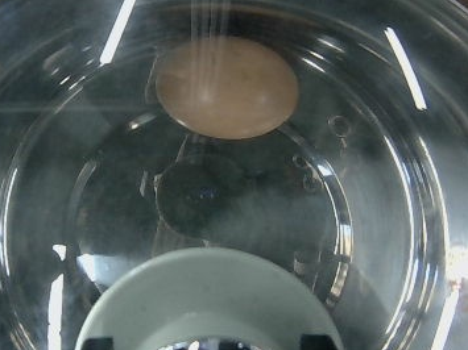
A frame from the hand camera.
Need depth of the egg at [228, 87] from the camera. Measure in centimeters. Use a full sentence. From where the picture was taken, the egg at [228, 87] is about 25.7cm away.
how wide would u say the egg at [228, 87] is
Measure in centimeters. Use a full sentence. The estimated width of the egg at [228, 87] is 6.0cm.
